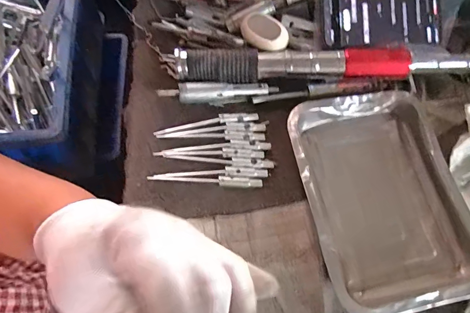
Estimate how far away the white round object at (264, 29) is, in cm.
45.5
